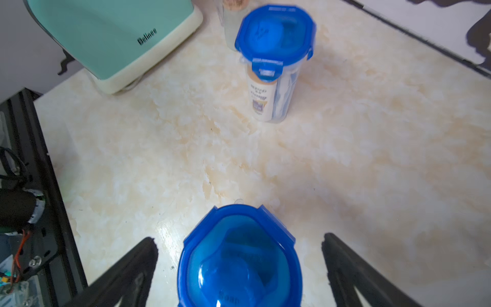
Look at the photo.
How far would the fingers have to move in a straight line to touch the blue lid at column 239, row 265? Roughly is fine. 33 mm
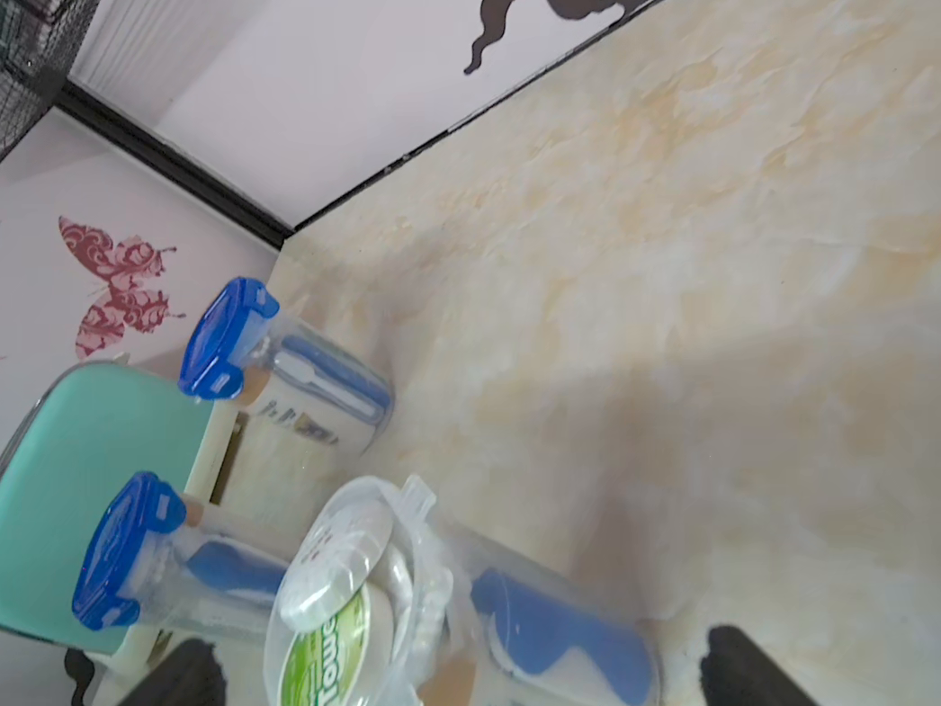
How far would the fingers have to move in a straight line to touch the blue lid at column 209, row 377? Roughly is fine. 358 mm
